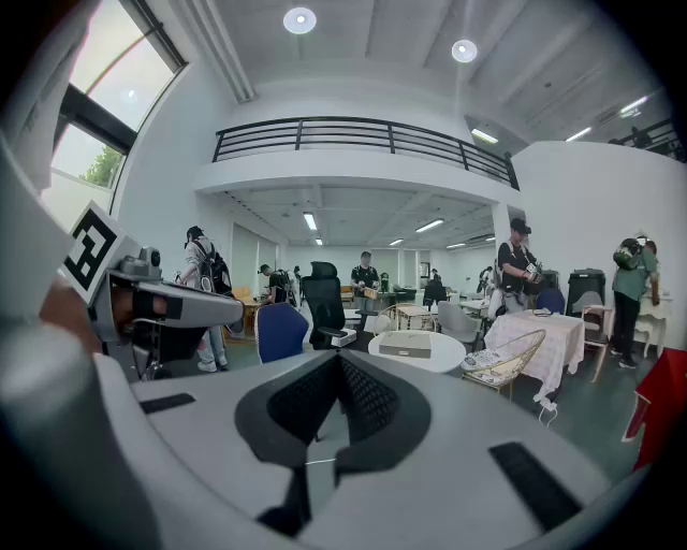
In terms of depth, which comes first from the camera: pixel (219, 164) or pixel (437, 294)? pixel (219, 164)
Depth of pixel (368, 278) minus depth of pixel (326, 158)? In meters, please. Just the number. 1.07
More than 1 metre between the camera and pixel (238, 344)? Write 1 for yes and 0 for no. 1
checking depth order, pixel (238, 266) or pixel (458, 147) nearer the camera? pixel (458, 147)
